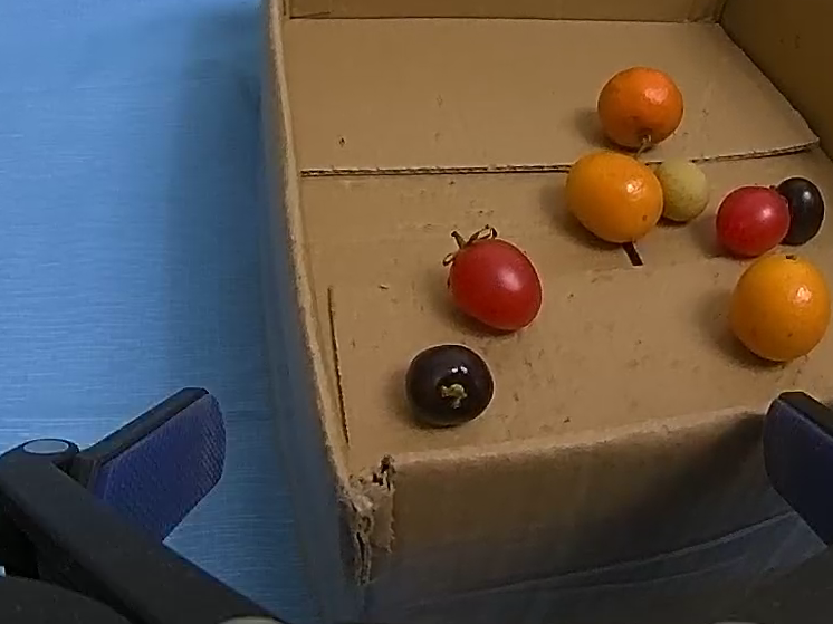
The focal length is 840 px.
[request] Which side of the small pale fruit at pixel column 680, row 180 needs a block so the dark fruit at pixel column 444, row 381 can't slide sideways into it, left or right, from the camera's view?
[reply] left
[request] A vertical partition drawn in the image halfway between the small pale fruit at pixel column 680, row 180 and the dark fruit at pixel column 444, row 381 splits the picture in two. Which part holds the dark fruit at pixel column 444, row 381: left or right?
[reply] left
[request] Starting a slow upward pan at the bottom of the picture, which would a viewer see before the other: the dark fruit at pixel column 444, row 381 or the small pale fruit at pixel column 680, row 180?
[reply] the dark fruit
